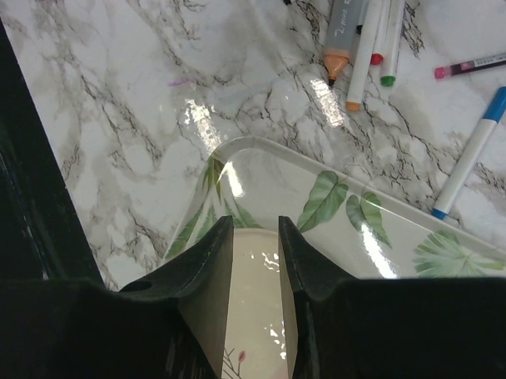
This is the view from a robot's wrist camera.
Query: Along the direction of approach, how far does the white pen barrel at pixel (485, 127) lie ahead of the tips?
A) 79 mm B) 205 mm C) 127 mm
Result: C) 127 mm
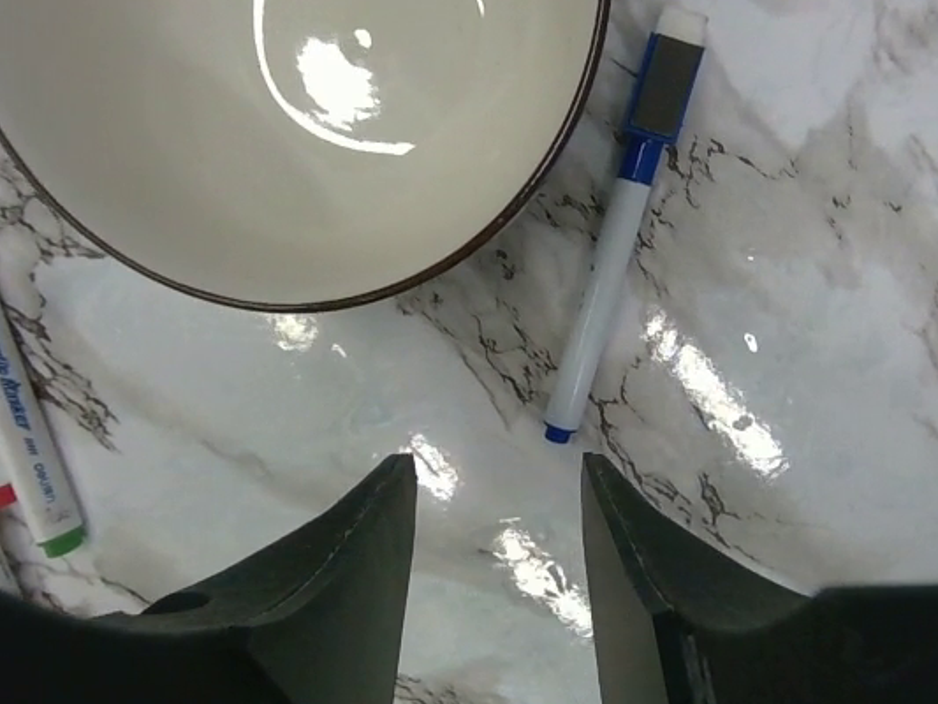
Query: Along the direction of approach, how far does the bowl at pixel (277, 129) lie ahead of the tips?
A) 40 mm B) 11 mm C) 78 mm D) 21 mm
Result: C) 78 mm
